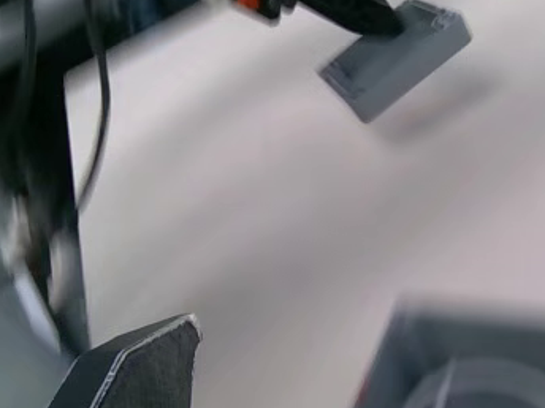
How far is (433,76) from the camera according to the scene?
376 millimetres

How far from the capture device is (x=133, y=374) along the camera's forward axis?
0.261 feet

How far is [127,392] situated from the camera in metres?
0.076

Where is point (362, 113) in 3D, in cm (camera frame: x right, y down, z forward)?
(5.1, -5.0, 35.0)

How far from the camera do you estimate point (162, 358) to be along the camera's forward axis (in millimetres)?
90

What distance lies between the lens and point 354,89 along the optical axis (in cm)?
35.0

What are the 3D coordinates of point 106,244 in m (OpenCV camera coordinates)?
(-0.096, 0.025, 0.377)

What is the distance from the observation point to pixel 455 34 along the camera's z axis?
0.334m

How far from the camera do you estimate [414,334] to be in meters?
0.219

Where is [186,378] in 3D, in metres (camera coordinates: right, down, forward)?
(-0.014, 0.028, 0.099)

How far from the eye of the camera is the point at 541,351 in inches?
7.55

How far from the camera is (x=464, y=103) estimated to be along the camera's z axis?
34.5 centimetres
